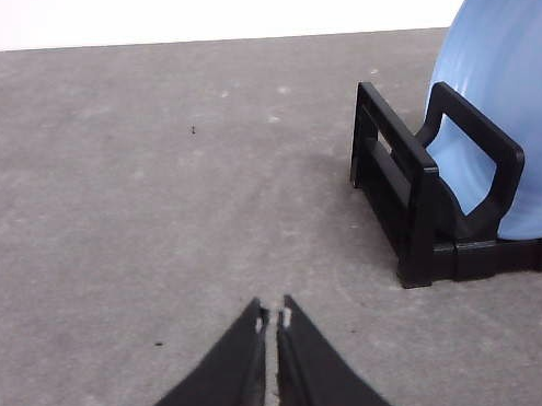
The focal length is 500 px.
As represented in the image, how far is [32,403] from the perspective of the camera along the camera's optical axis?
0.773 ft

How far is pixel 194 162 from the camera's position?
416 mm

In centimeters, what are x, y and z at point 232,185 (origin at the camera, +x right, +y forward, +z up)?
(-3.0, 38.5, 1.4)

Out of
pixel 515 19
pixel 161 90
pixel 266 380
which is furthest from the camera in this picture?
pixel 161 90

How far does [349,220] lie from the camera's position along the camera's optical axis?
343mm

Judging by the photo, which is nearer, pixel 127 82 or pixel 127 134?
pixel 127 134

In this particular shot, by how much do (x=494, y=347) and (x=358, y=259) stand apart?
0.090 m

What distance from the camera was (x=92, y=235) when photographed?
0.338 meters

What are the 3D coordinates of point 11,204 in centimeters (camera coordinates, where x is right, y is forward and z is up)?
(-19.3, 37.3, -0.1)

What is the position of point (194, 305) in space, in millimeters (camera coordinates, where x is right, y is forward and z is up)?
(-43, 282, -58)

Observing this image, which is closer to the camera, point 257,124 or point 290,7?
point 257,124

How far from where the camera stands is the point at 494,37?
34.9 centimetres

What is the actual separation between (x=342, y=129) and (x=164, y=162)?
6.43 inches

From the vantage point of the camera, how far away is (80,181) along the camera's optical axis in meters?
0.396

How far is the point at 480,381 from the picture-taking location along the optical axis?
237 mm

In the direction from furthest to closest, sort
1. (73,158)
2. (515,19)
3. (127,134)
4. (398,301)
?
1. (127,134)
2. (73,158)
3. (515,19)
4. (398,301)

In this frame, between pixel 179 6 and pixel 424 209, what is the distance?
0.530 meters

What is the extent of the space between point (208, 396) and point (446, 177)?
29.7cm

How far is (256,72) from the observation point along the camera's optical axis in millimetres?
586

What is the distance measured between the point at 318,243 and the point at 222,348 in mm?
231

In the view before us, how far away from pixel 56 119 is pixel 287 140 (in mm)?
235

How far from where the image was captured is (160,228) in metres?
0.343
